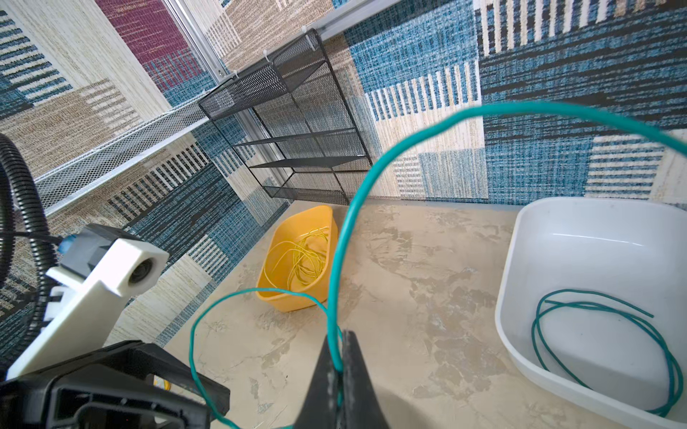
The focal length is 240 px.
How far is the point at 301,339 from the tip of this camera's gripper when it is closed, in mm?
386

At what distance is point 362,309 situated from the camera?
43.1cm

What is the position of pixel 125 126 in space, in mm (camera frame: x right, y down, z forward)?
(-502, -188, 566)

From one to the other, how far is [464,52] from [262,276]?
52.7cm

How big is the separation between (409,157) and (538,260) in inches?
11.76

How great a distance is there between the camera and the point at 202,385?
0.17m

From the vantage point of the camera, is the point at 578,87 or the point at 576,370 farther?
the point at 578,87

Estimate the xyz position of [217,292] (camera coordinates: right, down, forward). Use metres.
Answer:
(-0.327, 0.203, 0.648)

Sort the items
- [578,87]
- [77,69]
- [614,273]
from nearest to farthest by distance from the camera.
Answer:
[614,273] → [578,87] → [77,69]

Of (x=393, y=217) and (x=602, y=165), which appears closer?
(x=602, y=165)

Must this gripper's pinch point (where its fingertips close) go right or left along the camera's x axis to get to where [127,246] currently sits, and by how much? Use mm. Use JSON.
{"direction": "left", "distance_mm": 141}

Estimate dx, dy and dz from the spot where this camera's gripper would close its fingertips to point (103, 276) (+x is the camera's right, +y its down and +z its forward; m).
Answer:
(-0.151, -0.011, 0.061)

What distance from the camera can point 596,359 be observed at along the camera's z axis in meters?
0.26

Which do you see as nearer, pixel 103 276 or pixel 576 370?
pixel 103 276

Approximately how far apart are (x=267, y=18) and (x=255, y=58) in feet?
0.37

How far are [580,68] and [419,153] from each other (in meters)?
0.26

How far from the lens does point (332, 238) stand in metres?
0.53

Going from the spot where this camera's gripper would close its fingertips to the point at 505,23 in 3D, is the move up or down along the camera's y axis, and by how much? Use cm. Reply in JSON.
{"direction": "up", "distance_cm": 29.4}

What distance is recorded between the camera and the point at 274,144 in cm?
74.6

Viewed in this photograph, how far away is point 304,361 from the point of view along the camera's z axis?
0.40 meters

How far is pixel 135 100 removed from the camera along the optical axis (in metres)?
0.58

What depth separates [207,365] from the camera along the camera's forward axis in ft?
1.58

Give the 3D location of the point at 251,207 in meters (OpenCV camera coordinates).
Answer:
(-0.299, -0.012, 0.817)

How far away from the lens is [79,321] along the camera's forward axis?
0.500 feet

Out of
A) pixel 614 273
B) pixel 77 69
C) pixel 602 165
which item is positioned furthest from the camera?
pixel 77 69

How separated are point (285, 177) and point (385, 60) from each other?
1.604 feet

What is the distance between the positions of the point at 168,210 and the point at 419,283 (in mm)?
643
